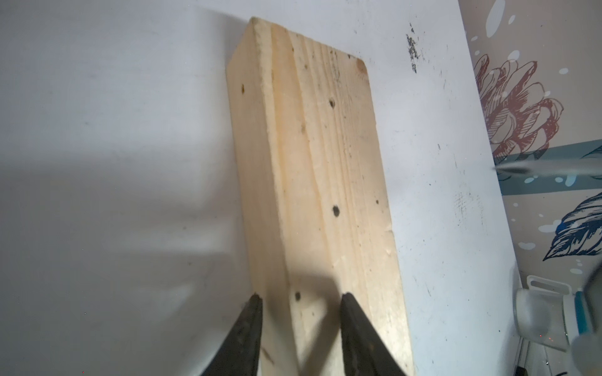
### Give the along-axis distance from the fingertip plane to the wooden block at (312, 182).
Roughly 22 millimeters.

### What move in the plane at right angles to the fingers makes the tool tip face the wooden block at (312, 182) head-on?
Right 6 millimeters, up 46 millimeters.

